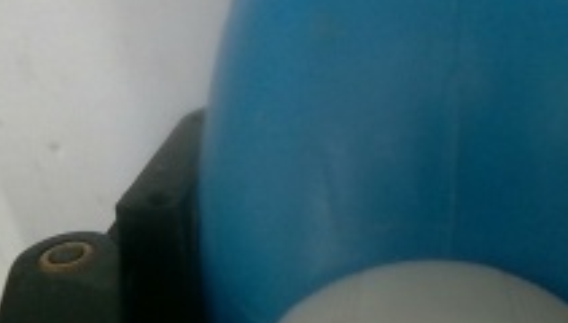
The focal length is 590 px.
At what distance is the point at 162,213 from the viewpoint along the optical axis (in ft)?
0.247

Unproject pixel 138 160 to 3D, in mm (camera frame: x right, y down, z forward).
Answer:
(-75, -2, 316)

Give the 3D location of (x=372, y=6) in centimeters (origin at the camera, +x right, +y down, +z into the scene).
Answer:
(1.0, -1.8, 6.6)

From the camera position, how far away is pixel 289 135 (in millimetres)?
68

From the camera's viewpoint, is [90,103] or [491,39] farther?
[90,103]

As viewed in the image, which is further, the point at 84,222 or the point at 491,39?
the point at 84,222

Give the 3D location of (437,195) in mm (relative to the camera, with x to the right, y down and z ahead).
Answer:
(17, 4, 64)

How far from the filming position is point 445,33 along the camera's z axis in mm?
64

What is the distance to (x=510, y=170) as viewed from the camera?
6.4cm

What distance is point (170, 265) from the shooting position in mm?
77

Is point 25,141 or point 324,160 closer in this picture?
point 324,160

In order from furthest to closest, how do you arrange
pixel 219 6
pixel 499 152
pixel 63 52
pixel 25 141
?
pixel 25 141 > pixel 63 52 > pixel 219 6 > pixel 499 152

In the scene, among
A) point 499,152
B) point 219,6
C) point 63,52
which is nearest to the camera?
point 499,152

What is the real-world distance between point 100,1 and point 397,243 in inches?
9.83

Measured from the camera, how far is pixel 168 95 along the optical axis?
0.295m

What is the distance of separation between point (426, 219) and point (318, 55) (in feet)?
0.073

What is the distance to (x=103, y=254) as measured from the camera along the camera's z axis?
7.3 cm

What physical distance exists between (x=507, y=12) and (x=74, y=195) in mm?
307

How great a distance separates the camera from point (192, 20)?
27.3 cm

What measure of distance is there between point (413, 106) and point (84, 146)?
0.920 ft

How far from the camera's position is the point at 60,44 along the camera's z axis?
0.293m

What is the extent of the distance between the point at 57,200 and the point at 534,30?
31.6cm
